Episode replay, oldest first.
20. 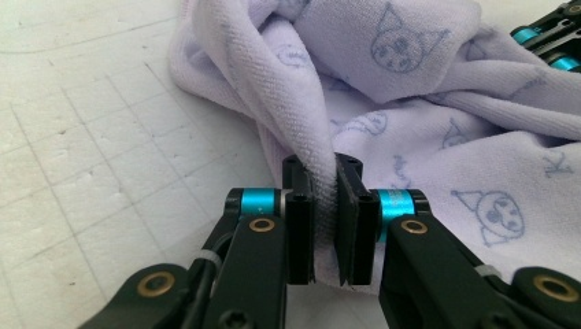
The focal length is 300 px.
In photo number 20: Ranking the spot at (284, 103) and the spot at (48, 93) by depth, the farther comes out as the spot at (48, 93).
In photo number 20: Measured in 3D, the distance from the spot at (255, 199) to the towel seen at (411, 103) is 10.4 centimeters.
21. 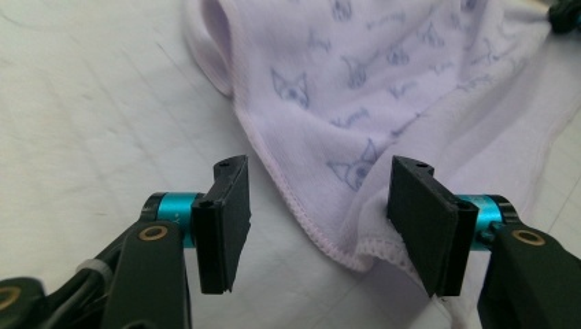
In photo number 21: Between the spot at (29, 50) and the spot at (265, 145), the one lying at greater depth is the spot at (29, 50).
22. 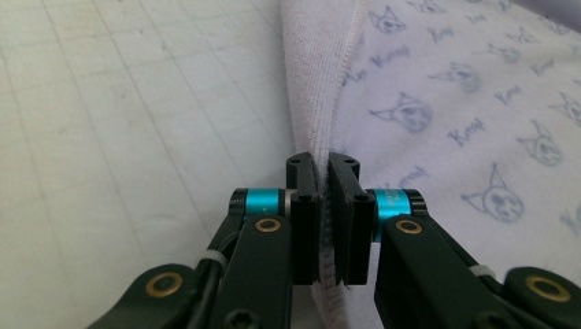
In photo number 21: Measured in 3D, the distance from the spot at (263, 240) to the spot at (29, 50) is 15.6 centimeters.
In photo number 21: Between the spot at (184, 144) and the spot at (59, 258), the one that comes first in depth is the spot at (59, 258).
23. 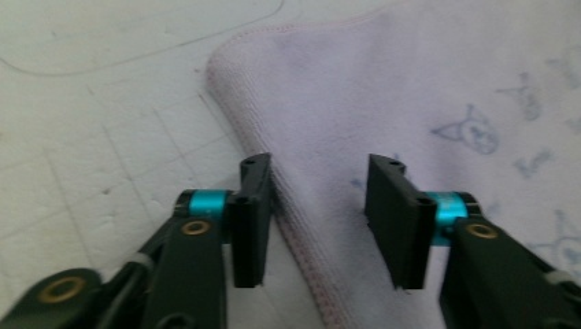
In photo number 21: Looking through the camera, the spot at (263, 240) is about 12.1 centimeters away.
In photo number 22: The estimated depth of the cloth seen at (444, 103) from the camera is 18.0 centimeters.
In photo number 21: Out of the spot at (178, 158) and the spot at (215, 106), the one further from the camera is the spot at (215, 106).
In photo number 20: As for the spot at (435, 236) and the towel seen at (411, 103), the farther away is the towel seen at (411, 103).
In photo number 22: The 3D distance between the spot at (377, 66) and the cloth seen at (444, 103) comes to 4.7 centimeters.
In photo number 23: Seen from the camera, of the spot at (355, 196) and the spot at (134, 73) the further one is the spot at (134, 73).
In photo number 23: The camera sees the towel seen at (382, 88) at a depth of 14.4 centimeters.
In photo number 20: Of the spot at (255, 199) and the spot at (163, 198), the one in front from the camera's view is the spot at (255, 199).
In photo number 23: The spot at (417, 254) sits 7.1 centimeters from the camera.
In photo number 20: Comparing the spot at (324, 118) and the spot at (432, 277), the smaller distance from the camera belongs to the spot at (432, 277).
